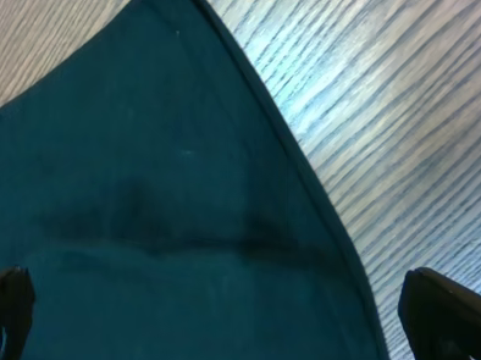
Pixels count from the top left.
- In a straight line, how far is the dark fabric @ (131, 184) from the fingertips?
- roughly 6.3 inches
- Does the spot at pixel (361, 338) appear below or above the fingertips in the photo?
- below
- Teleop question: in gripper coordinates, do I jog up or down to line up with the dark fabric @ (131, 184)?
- down
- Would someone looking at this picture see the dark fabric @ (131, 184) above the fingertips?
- yes
